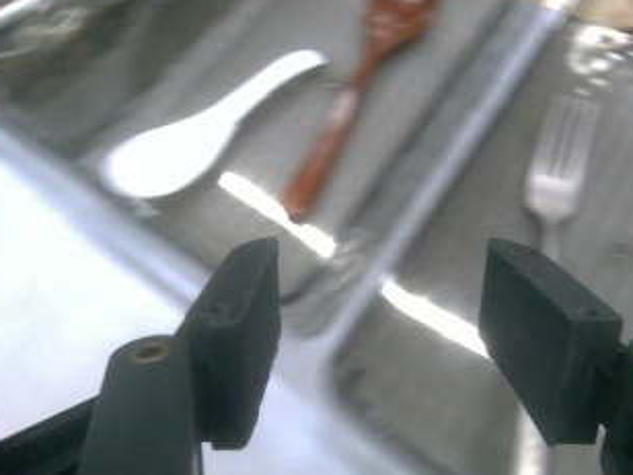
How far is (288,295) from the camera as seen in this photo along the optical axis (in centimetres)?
22.0

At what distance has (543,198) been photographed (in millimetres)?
216

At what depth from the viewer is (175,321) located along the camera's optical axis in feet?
0.729

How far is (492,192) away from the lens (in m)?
0.225

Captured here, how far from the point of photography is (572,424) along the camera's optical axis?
0.071 metres

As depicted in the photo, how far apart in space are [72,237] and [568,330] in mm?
247

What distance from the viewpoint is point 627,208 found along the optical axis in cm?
21.4

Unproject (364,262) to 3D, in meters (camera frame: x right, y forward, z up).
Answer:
(0.024, 0.221, -0.012)

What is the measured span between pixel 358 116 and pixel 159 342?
0.672 ft

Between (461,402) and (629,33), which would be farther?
(629,33)

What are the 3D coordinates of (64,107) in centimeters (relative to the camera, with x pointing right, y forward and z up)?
(-15.0, 27.5, 7.7)

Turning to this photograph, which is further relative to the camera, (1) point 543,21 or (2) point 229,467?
(1) point 543,21

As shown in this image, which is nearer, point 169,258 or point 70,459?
point 70,459

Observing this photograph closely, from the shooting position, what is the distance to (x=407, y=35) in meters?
0.253

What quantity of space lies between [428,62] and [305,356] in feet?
0.593

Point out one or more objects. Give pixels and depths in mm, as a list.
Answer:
- fork (557,173): 221 mm
- wooden spoon (358,95): 250 mm
- white spoon (204,126): 244 mm

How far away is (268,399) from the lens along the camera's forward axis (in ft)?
0.669

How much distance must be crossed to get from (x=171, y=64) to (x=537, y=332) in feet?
0.874
